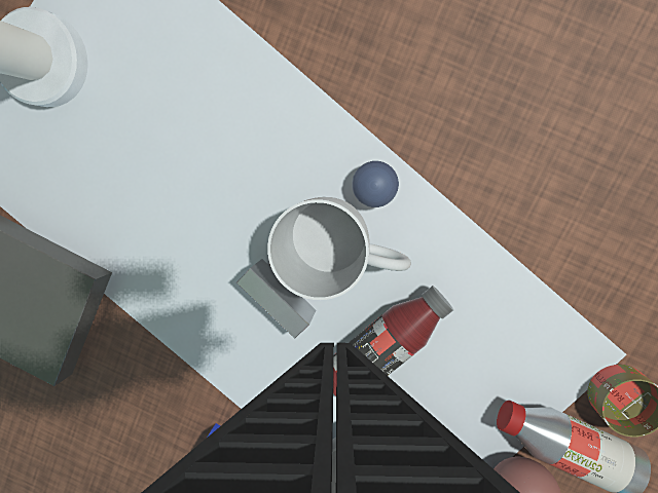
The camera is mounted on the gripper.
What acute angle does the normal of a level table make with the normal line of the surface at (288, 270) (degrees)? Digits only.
88
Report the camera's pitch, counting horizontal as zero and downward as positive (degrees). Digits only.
78
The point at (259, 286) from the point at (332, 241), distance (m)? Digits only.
0.083
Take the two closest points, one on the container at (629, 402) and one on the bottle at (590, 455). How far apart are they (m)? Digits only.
0.008
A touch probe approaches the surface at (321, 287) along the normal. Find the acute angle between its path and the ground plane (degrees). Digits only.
2
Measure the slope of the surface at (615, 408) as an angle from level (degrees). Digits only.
0
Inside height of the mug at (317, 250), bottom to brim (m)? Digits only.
0.077
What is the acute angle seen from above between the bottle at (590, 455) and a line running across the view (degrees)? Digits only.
23
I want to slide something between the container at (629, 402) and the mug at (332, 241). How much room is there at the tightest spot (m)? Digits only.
0.218
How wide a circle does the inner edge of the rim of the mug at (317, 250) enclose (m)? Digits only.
0.079
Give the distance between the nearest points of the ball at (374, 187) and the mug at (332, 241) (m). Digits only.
0.007
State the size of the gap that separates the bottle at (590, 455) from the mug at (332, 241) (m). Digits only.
0.170
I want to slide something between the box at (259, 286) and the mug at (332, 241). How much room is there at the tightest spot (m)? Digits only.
0.025
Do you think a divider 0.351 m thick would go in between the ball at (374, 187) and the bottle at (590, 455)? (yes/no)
No.
